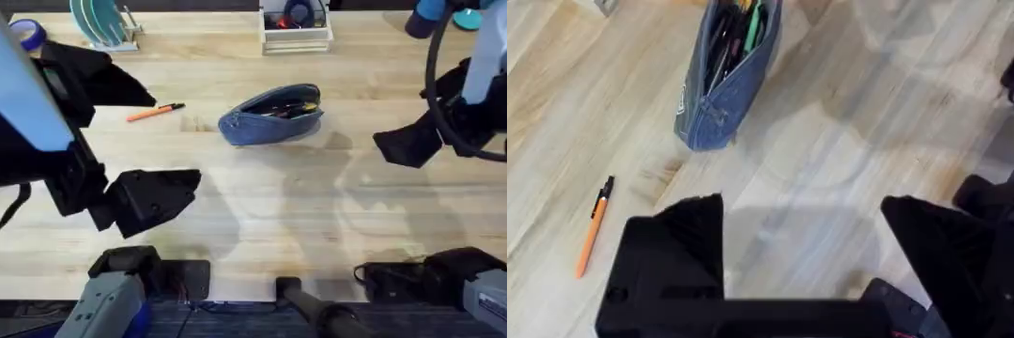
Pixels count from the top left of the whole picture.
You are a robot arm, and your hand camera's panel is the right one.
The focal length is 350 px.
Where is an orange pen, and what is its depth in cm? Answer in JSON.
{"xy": [593, 226], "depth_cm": 48.4}
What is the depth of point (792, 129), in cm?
47.8
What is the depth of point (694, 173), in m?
0.485
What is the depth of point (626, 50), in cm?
52.8
